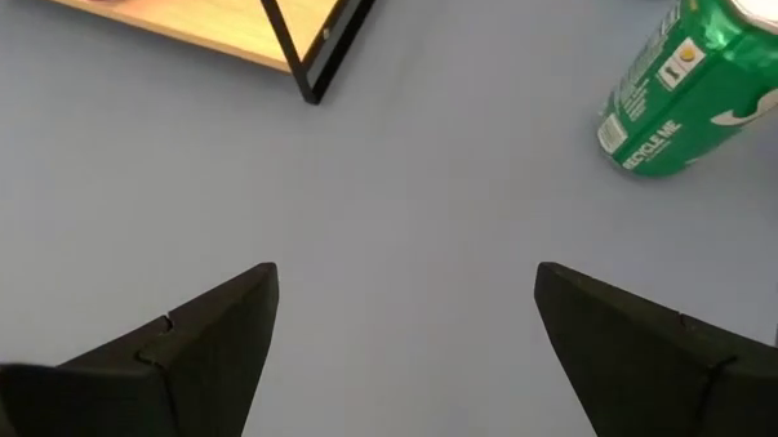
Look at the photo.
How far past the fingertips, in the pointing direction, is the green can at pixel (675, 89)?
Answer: 0.109 m
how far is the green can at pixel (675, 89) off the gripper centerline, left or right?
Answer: right 0.136 m
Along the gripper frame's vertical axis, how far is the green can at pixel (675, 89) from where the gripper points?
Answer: up 0.042 m
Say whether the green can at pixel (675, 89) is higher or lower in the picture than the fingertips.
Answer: higher
